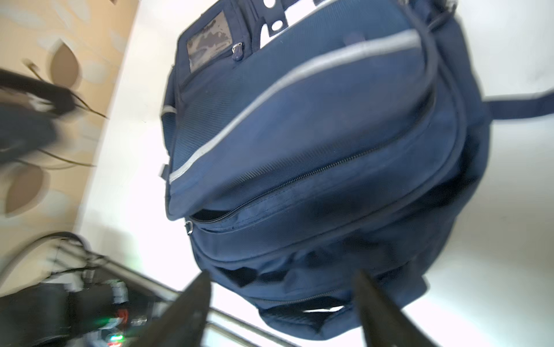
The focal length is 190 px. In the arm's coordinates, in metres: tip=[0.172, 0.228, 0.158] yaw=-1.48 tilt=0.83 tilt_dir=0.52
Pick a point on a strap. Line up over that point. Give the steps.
Strap: pixel (510, 109)
Going straight down, the gripper lands at: (316, 257)
Offset right in the picture ≈ 0.179 m
Offset up in the picture ≈ 0.125 m
Picture right, in the arm's axes = (cos(yaw), sin(yaw)) = (cos(-1.48), sin(-1.48)) = (0.091, -0.996)
Picture up, in the arm's axes = (-sin(yaw), cos(yaw)) = (0.996, 0.091)
Move = offset right × picture right + offset up × picture up = 0.179 × (0.091, -0.996) + 0.125 × (0.996, 0.091) = (0.141, -0.167) m
Target = tip + move = (0.172, 0.228) + (0.141, -0.167) = (0.313, 0.061) m
Distance to move = √(0.141² + (-0.167)²) = 0.219 m
Already lined up (within 0.02 m)? 0.219 ≥ 0.02, so no
